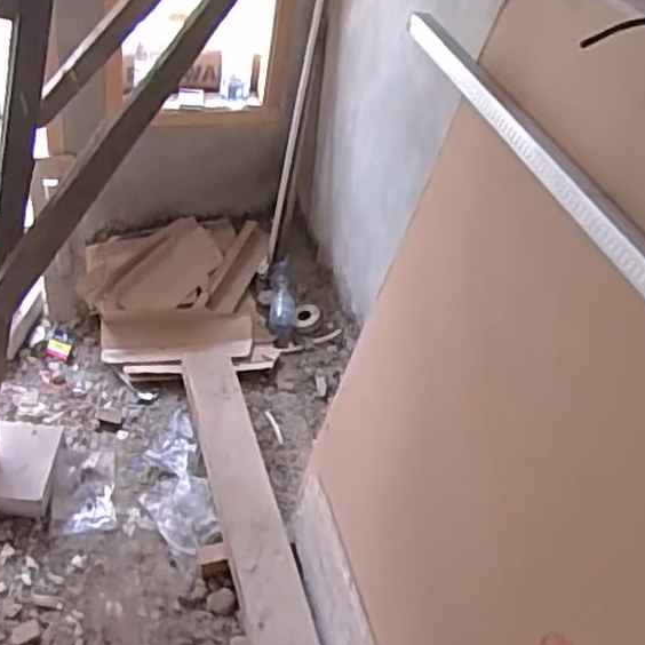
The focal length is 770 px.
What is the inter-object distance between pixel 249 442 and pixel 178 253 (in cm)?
62.1

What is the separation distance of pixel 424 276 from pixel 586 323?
1.057 feet

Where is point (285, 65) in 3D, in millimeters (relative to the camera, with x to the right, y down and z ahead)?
(-101, -693, 2023)

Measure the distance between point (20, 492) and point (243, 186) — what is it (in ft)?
3.507

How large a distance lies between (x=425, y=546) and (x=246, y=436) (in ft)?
1.886

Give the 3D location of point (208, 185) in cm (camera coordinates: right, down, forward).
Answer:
(-33.6, -40.3, 220.6)

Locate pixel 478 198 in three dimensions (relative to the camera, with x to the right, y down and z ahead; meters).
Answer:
(0.209, -0.174, 1.097)

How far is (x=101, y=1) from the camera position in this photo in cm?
176.5

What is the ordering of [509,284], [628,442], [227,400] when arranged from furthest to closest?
[227,400]
[509,284]
[628,442]

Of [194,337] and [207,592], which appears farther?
[194,337]

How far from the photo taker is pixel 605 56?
862 millimetres

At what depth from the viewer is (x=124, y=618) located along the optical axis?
1544 mm

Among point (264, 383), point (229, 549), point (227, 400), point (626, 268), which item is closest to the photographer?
point (626, 268)

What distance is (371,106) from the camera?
1783 millimetres

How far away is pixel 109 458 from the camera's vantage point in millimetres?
1785

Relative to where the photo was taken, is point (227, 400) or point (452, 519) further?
point (227, 400)

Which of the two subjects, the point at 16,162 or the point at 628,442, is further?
the point at 16,162

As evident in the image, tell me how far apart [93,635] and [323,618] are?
1.470 ft

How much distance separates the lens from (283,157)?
217.3cm

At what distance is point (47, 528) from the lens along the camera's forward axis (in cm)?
163.3

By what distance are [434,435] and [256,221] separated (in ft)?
3.961

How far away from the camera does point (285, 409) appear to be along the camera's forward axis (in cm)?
193.4

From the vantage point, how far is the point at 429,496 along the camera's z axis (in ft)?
4.032
